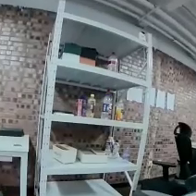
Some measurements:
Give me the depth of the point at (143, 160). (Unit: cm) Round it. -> 218 cm
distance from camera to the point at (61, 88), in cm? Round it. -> 165 cm
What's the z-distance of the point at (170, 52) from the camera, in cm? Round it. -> 273 cm
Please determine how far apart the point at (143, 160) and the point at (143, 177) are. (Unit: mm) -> 320 mm
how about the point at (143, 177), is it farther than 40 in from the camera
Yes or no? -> Yes
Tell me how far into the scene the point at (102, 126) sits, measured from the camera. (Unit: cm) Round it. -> 187 cm
